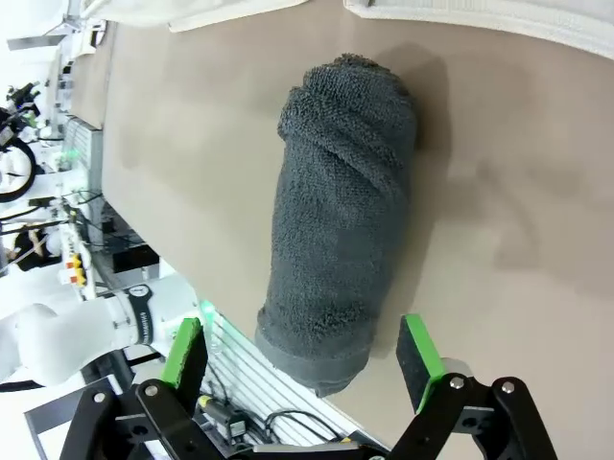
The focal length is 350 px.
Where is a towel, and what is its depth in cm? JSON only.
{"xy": [341, 215], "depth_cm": 17.5}
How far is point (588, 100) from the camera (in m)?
0.131
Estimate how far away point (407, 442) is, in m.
0.074
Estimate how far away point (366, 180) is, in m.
0.170
